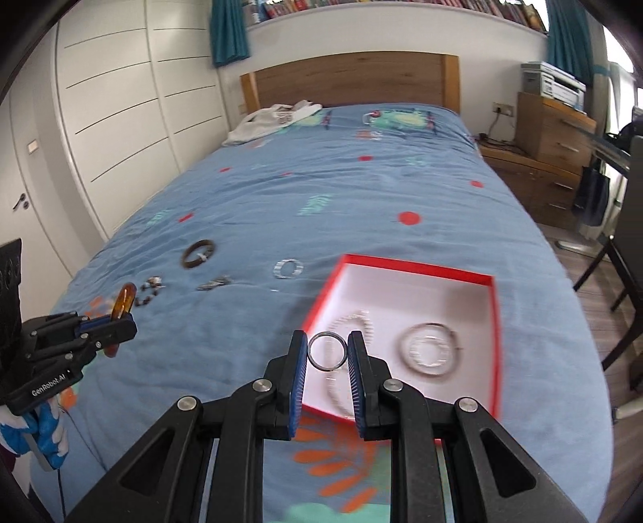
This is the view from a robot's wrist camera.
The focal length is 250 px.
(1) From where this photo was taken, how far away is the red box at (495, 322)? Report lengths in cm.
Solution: 21.8
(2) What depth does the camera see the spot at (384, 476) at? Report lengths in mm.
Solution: 160
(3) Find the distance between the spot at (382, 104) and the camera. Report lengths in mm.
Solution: 1160
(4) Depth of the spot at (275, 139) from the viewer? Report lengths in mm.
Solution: 1113
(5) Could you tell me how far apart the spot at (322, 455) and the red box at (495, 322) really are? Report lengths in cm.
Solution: 22.1
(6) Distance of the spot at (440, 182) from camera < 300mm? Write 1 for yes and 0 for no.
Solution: 0
